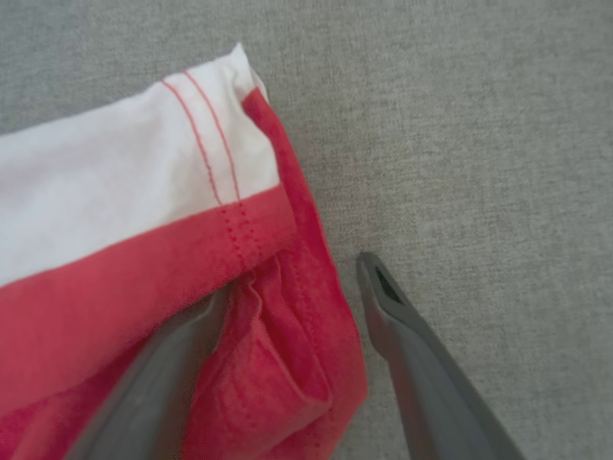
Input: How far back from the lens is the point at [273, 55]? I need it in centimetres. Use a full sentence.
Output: Along the camera's viewing axis, the point at [273, 55] is 10.5 cm out.
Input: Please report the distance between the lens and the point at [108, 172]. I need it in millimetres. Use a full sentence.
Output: The z-distance from the camera to the point at [108, 172] is 78 mm.
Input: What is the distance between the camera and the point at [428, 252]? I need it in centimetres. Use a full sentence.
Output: From the viewpoint of this photo, the point at [428, 252] is 9.4 cm away.
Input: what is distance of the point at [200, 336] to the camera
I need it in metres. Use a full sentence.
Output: Measured from the camera, the point at [200, 336] is 0.076 m away.
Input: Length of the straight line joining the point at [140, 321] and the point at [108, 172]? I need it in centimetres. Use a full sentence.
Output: distance from the point at [140, 321] to the point at [108, 172] is roughly 3.8 cm
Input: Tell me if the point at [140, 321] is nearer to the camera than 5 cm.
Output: no
